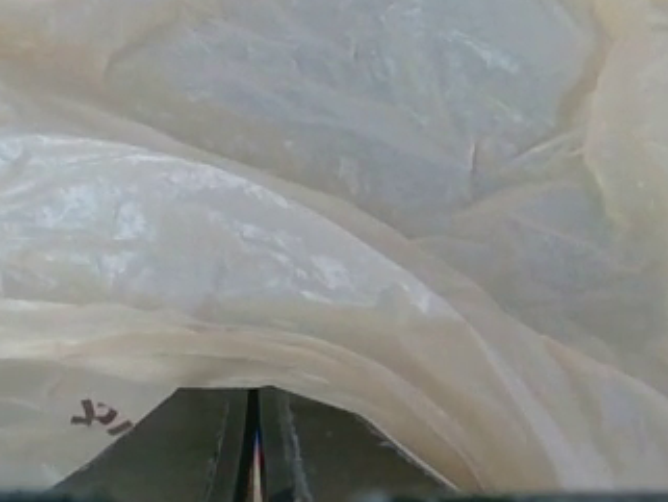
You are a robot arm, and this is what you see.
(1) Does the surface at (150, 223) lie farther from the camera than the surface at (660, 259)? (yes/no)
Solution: No.
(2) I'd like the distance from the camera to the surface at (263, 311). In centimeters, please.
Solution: 12.6
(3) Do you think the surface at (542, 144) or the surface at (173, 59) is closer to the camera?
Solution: surface at (173, 59)
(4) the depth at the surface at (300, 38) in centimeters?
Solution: 21.3
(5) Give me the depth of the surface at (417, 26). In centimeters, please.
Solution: 22.8
